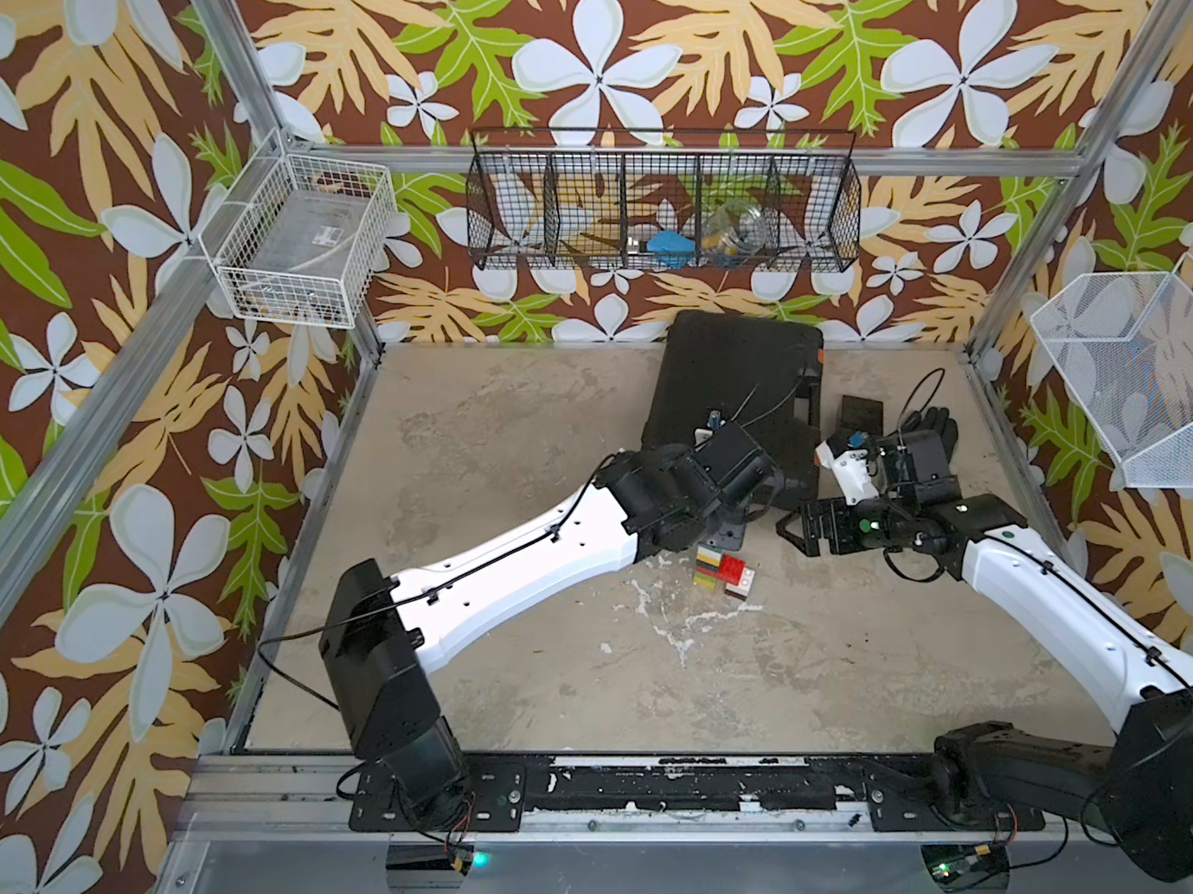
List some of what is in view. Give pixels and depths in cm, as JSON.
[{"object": "blue object in basket", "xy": [668, 245], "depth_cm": 95.9}, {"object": "black wire basket", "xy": [588, 198], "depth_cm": 97.5}, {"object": "white mesh basket", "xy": [1173, 379], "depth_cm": 80.4}, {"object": "white wire basket", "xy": [292, 237], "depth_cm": 86.9}, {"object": "black base mounting rail", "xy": [889, 794], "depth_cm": 75.2}]
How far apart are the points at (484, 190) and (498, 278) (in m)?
0.21
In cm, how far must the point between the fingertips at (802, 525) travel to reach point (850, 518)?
10.8
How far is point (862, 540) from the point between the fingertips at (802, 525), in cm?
11.5
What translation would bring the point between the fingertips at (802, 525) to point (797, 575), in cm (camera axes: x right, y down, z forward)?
1.6, 9.1, 9.3
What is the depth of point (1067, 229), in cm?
101.9
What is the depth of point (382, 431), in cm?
111.3
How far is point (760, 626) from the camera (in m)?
0.89
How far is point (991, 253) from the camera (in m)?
1.10
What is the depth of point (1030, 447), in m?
1.11
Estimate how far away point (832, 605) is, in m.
0.91
